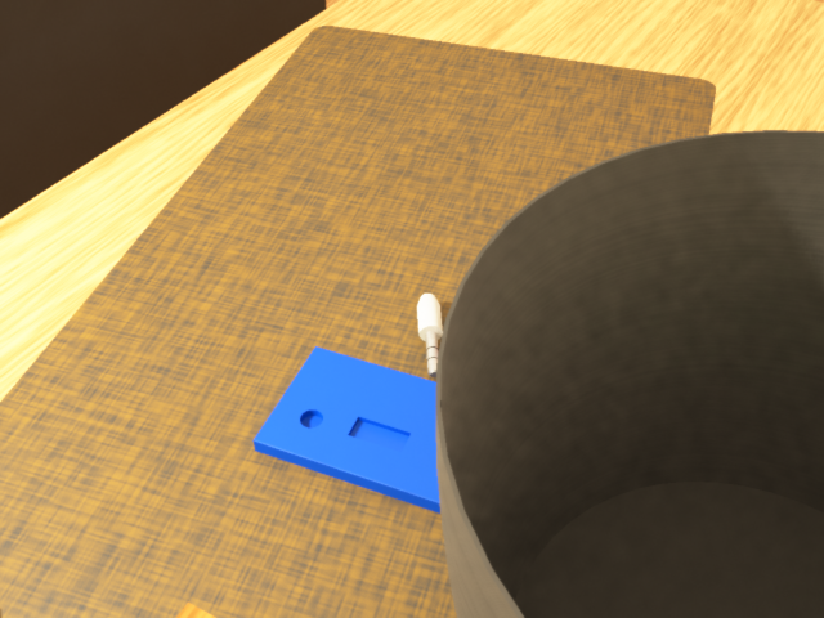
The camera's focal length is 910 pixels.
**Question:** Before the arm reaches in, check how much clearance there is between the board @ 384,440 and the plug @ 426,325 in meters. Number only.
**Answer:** 0.005

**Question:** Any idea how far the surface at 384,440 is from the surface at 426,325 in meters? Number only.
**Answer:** 0.076

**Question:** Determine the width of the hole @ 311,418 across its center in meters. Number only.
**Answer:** 0.012

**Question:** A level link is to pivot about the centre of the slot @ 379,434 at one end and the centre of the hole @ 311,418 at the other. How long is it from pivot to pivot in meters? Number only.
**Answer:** 0.035

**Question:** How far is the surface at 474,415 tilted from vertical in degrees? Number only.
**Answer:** 6

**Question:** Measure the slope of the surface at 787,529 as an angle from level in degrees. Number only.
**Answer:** 0

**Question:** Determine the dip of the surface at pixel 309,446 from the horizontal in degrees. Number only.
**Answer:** 0

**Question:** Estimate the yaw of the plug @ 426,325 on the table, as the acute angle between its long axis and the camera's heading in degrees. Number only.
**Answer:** 2

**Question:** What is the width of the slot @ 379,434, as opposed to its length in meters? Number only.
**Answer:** 0.013

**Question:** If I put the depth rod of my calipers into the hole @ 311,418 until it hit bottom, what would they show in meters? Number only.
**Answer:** 0.005

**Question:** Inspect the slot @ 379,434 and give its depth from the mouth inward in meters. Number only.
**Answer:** 0.003

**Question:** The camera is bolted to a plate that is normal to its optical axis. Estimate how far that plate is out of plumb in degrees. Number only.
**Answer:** 44

